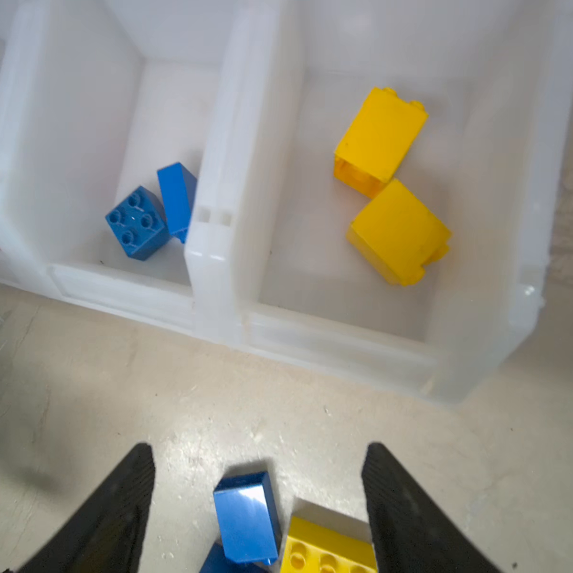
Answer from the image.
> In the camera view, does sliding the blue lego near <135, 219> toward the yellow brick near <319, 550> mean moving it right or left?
Right
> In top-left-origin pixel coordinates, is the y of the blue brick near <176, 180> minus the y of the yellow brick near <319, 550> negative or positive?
Negative
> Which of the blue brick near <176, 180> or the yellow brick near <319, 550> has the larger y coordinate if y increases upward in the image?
The blue brick
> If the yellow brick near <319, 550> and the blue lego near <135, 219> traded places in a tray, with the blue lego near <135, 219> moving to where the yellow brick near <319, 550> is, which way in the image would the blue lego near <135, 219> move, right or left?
Right
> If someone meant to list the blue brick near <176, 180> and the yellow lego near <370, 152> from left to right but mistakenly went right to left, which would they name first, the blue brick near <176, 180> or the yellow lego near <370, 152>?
The yellow lego
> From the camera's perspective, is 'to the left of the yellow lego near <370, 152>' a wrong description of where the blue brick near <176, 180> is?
No
